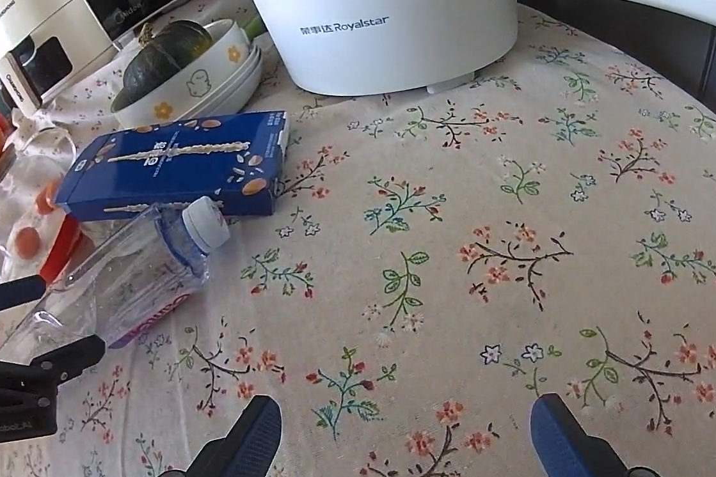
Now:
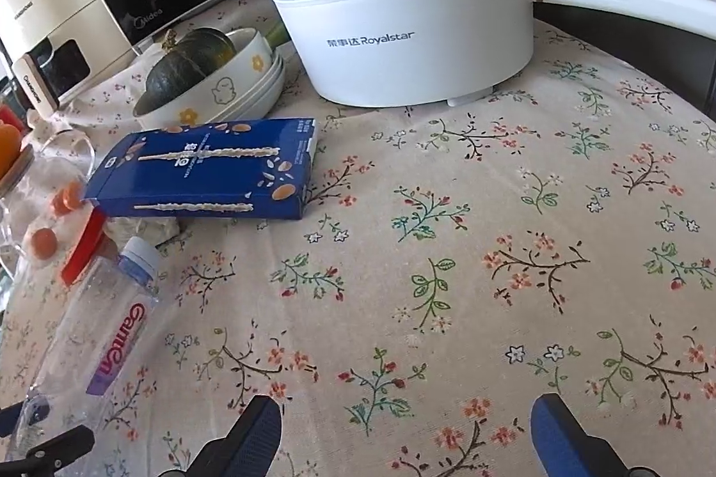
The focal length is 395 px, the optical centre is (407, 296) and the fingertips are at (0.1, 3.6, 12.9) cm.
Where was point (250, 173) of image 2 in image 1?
[221, 169]
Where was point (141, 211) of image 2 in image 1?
[110, 214]
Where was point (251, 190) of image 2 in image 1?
[221, 186]
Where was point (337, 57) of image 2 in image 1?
[311, 45]
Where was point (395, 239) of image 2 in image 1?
[367, 232]
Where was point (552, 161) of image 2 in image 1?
[535, 148]
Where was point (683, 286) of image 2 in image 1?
[673, 279]
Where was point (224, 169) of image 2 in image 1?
[197, 166]
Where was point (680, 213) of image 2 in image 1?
[671, 203]
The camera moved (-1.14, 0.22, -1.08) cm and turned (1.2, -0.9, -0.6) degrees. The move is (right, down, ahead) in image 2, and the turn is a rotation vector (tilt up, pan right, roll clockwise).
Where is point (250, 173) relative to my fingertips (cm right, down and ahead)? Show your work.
In image 1: (221, 169)
Lens distortion: too large to triangulate
Depth ≈ 24.0 cm
Right of the camera ≈ -10.5 cm
Down from the camera ≈ -8.2 cm
From the fingertips = (right, down, depth) − fingertips = (-10.5, -8.2, 24.0) − (0.1, 3.6, 12.9) = (-10.6, -11.8, 11.1) cm
Would the fingertips close on that exact spot? no
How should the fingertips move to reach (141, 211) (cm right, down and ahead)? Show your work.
In image 1: (110, 214)
Lens distortion: too large to triangulate
Depth ≈ 23.3 cm
Right of the camera ≈ -19.2 cm
Down from the camera ≈ -6.1 cm
From the fingertips = (right, down, depth) − fingertips = (-19.2, -6.1, 23.3) − (0.1, 3.6, 12.9) = (-19.3, -9.7, 10.4) cm
Would the fingertips close on that exact spot? no
